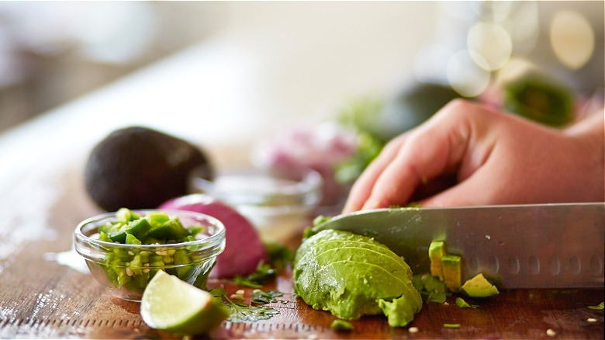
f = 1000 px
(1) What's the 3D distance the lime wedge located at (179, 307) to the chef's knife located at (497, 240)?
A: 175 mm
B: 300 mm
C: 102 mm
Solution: A
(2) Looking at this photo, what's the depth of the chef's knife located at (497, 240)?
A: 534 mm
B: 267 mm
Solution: A
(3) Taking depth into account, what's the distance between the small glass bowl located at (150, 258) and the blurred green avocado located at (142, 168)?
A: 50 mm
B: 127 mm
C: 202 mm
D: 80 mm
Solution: C
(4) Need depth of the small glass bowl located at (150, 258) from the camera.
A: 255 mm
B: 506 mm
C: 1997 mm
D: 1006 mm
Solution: B
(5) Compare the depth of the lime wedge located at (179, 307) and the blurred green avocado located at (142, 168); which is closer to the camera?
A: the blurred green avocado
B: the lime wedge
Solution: B
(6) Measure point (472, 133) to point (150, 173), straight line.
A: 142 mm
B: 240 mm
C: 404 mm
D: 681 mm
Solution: B
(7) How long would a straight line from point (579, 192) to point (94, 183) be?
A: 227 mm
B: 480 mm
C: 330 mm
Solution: C
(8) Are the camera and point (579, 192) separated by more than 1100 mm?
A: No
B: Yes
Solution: A
